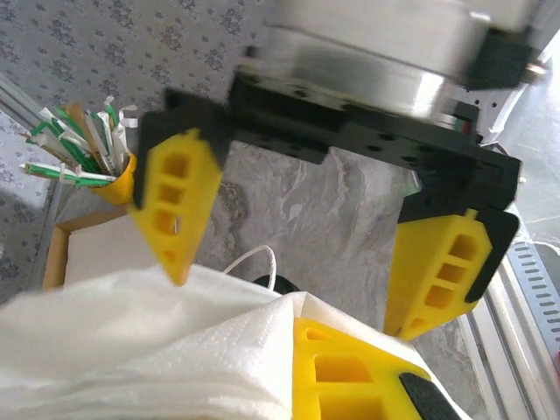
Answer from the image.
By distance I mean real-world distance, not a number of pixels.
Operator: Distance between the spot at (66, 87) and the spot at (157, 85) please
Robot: about 7.1 inches
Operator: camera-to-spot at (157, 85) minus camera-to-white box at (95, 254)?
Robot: about 4.1 inches
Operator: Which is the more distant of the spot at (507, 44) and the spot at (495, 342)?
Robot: the spot at (495, 342)
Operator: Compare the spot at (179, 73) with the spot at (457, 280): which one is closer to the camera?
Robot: the spot at (457, 280)
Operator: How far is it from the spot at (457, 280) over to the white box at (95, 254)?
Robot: about 24.5 inches
